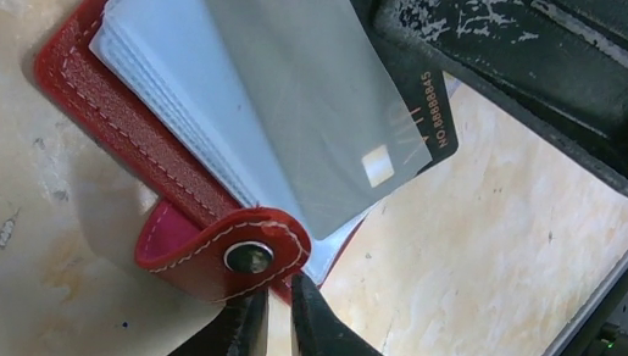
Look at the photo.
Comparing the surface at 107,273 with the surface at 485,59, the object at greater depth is the surface at 485,59.
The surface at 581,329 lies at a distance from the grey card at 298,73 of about 320 mm.
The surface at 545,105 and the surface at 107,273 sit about 115 mm from each other.
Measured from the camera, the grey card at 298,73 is 134 mm away.
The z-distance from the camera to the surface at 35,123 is 101 mm.
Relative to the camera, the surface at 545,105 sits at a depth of 139 mm.
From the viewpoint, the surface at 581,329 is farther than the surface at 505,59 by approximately 225 mm.
